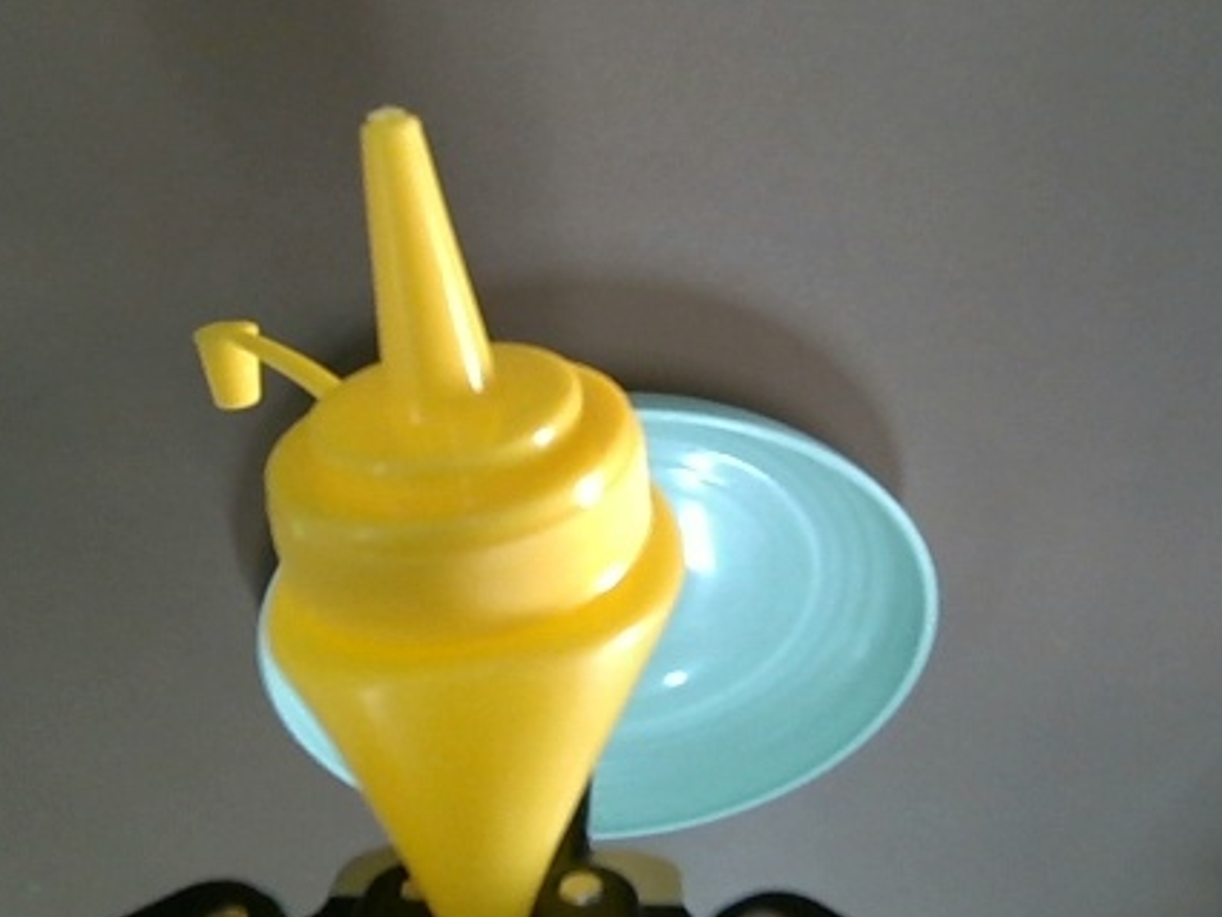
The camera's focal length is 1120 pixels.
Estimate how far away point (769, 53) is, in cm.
24.6
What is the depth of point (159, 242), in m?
0.263
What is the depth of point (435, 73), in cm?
24.3
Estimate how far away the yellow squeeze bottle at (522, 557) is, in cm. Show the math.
Physical span: about 3.9 cm
Edges: (283, 671), (657, 494)
Apparent span = sqrt((657 - 283)^2 + (671 - 494)^2) = 414 px
Distance = focal length * physical span / apparent span = 1120 * 3.9 / 414 = 10.6 cm
